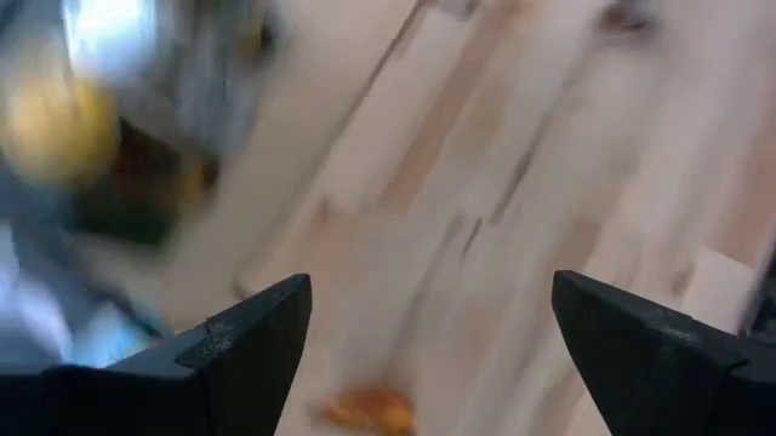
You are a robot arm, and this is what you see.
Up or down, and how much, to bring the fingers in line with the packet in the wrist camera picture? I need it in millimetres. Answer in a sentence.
Measured in the wrist cam image, the packet's vertical distance from the end effector's aim line is 242 millimeters down.
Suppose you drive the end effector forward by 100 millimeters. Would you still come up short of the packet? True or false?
True.
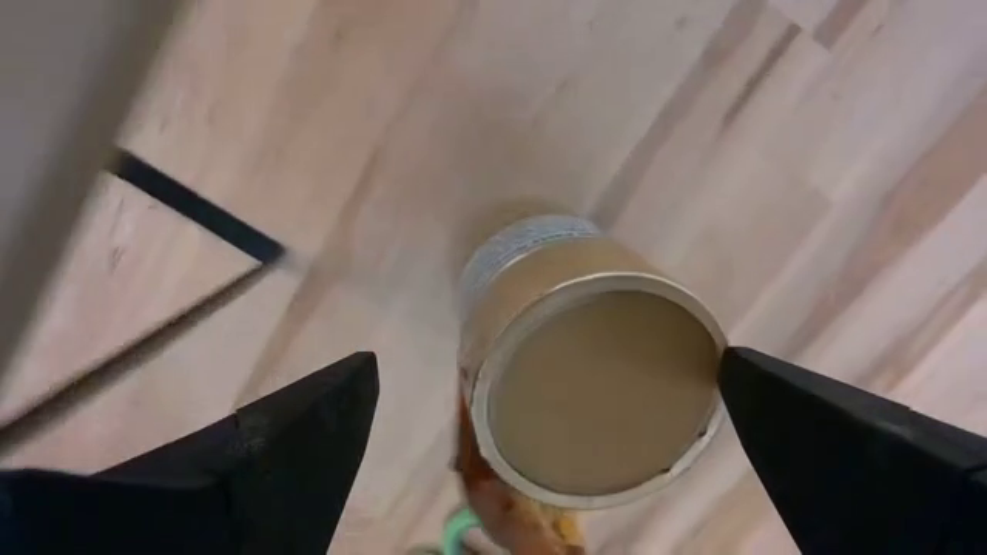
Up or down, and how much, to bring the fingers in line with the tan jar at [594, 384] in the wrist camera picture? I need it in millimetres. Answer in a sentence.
Measured in the wrist cam image, the tan jar at [594, 384]'s vertical distance from the end effector's aim line is 1 millimeter down.
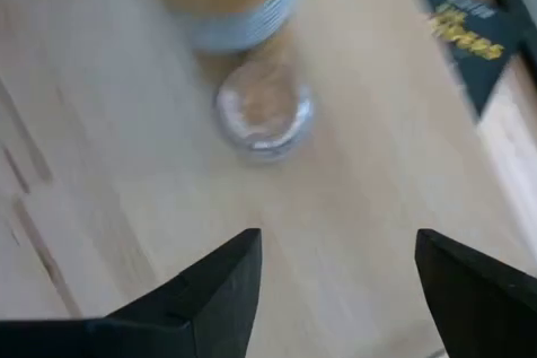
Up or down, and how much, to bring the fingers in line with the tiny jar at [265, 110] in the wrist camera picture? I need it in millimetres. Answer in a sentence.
Measured in the wrist cam image, the tiny jar at [265, 110]'s vertical distance from the end effector's aim line is 23 millimeters up.
